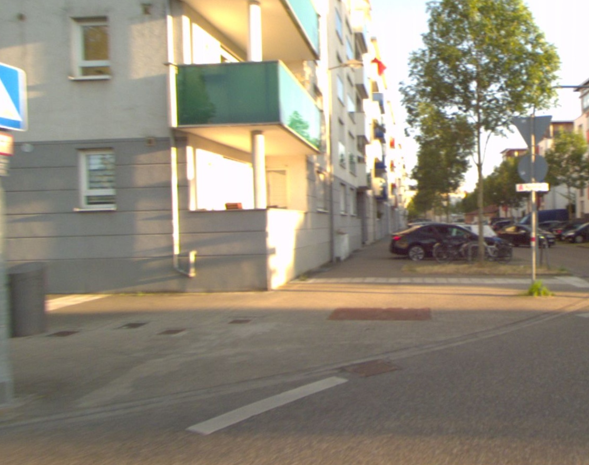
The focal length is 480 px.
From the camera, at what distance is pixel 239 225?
10925mm

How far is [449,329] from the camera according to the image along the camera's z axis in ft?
24.2

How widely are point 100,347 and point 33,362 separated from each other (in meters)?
0.77

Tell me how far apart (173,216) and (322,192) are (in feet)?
22.9

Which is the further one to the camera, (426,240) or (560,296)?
(426,240)

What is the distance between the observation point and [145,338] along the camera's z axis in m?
8.24

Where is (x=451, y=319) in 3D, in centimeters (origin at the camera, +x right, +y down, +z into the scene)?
(283, 158, 821)

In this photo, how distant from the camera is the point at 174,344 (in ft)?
25.2

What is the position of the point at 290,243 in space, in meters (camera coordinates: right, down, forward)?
(0.04, 0.28, 12.65)

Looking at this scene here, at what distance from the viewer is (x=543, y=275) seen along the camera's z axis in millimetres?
12619

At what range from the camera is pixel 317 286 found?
12.4 meters

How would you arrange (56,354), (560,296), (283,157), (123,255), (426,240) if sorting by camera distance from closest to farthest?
(56,354)
(560,296)
(123,255)
(283,157)
(426,240)

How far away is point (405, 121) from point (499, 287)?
6151mm

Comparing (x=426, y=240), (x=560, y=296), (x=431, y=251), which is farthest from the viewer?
(x=426, y=240)

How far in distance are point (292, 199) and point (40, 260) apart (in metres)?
5.94

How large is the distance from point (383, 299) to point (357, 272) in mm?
5032

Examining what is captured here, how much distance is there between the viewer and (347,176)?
2251 cm

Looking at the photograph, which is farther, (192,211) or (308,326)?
(192,211)

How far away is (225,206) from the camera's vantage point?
13.3 meters

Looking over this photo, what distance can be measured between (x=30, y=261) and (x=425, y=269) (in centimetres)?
975

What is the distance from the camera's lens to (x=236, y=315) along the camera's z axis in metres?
9.32

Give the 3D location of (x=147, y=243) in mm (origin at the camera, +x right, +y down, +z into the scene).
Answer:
(-2890, 228, 11631)
